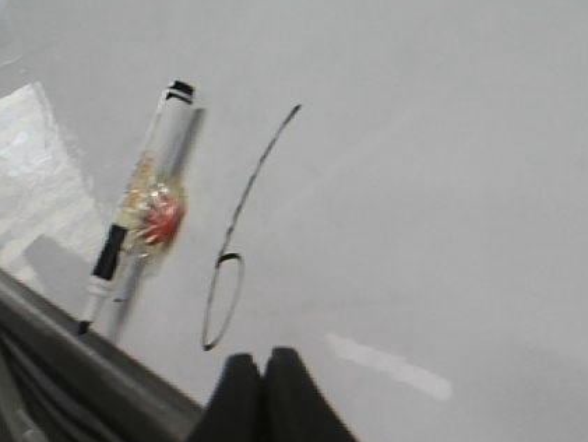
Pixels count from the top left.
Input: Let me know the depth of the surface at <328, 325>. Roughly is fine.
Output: Depth: 27 cm.
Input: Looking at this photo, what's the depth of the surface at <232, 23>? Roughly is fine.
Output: Depth: 38 cm.
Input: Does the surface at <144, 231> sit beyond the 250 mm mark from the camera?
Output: yes
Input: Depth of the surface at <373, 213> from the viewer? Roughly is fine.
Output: It's about 28 cm away.
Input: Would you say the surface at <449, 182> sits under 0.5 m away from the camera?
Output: yes
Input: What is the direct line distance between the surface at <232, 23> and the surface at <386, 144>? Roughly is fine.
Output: 14 cm
